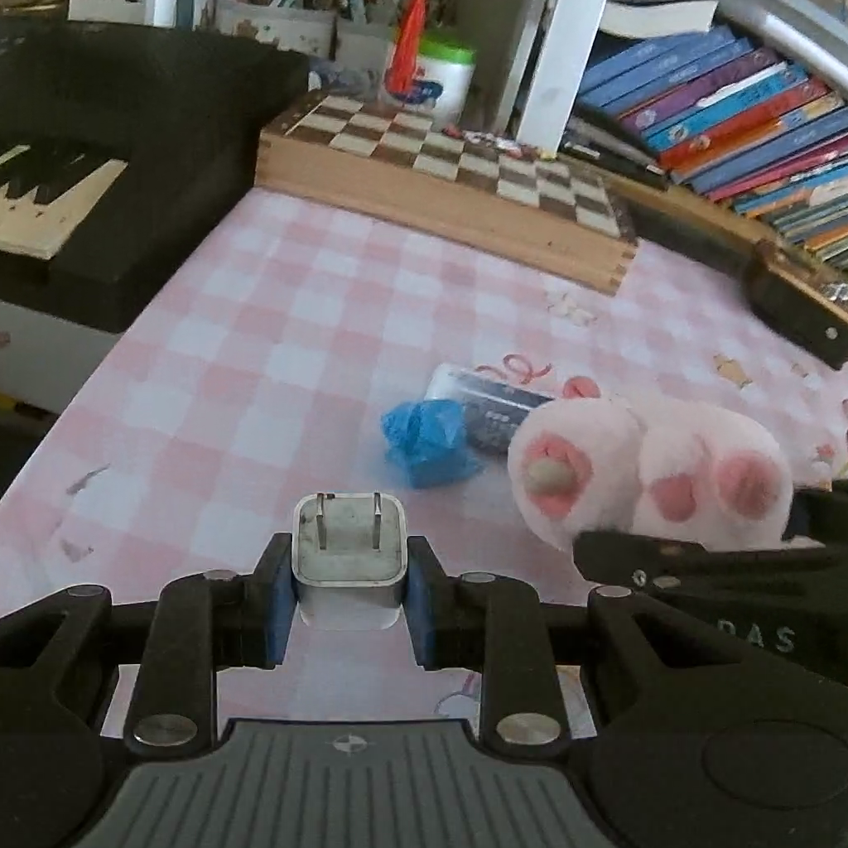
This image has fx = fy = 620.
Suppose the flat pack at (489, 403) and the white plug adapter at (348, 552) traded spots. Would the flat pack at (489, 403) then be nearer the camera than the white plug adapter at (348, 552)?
yes

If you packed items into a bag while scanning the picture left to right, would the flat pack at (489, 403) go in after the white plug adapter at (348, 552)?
yes

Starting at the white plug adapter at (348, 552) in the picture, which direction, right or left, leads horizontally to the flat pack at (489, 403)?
right

